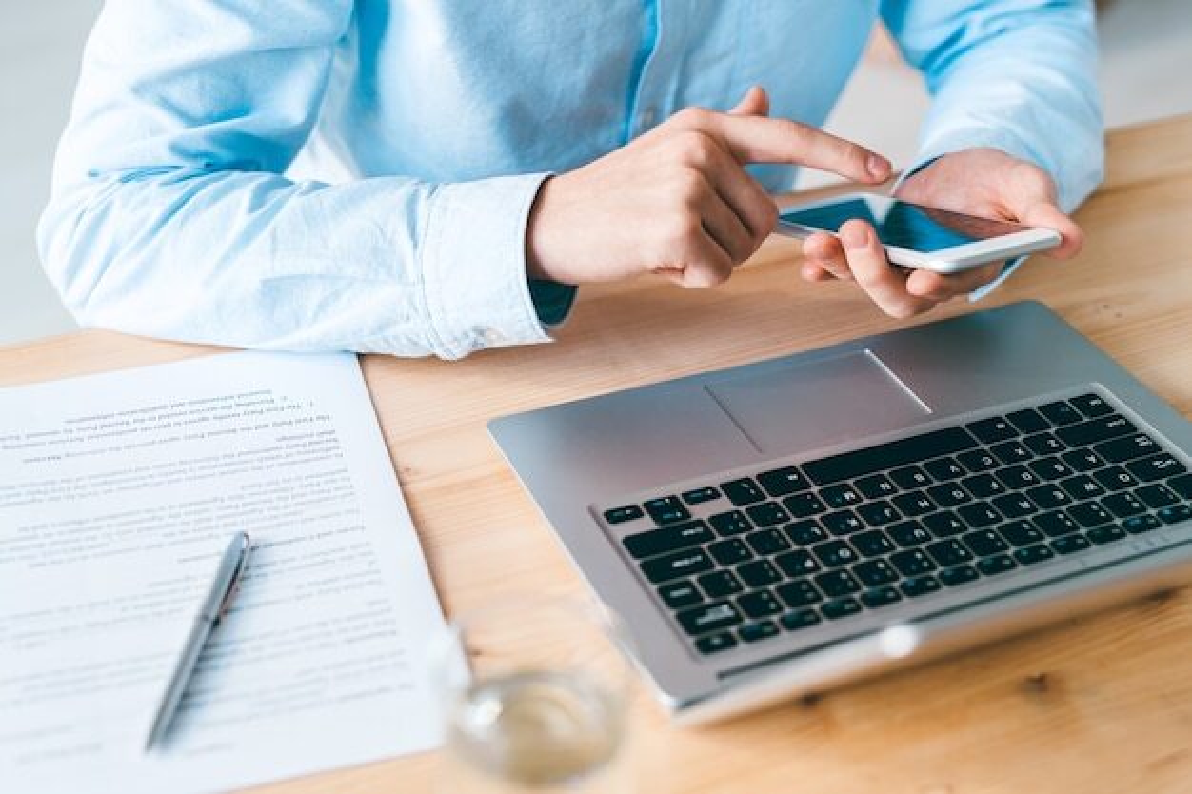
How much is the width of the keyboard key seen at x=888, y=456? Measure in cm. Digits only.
1.8
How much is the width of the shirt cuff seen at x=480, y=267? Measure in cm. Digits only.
7.3
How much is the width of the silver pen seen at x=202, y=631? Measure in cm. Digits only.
0.8
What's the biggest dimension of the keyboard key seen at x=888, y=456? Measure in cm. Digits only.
8.2
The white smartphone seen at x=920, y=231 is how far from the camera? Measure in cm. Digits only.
112.0
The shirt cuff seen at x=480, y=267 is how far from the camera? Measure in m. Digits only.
1.122
